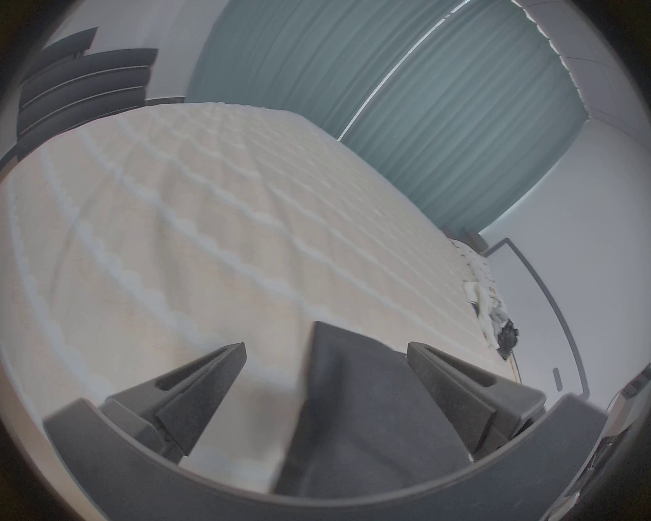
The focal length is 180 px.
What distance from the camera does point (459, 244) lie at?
1.250 metres

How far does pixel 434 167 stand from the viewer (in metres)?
1.239

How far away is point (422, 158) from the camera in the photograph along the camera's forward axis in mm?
1218

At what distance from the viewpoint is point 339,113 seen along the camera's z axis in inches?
43.98

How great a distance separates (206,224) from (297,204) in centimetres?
15.1

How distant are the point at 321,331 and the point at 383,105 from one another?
157.2cm

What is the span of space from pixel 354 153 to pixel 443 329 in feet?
3.541

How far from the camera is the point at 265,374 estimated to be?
117 mm

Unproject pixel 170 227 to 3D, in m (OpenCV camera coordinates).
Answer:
(-0.147, -0.032, 0.132)

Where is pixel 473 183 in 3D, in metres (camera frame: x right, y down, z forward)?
(1.354, -0.704, 1.224)

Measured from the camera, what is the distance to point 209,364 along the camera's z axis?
0.060 meters

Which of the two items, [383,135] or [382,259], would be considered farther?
[383,135]

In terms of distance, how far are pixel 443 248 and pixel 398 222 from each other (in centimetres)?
52.5

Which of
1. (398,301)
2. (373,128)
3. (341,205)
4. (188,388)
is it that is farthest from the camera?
(373,128)

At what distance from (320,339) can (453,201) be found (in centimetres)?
185.6

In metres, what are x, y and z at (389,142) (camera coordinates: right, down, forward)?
(0.521, -0.949, 1.200)

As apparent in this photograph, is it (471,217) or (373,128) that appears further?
(471,217)

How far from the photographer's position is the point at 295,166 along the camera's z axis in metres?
0.364

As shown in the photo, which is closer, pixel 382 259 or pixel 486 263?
pixel 382 259

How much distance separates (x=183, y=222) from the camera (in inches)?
5.67

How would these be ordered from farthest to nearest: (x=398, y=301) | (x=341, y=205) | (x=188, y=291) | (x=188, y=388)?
(x=341, y=205) > (x=398, y=301) > (x=188, y=291) > (x=188, y=388)

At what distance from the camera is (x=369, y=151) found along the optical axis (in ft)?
4.204

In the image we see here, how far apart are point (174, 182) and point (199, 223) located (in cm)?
7.4
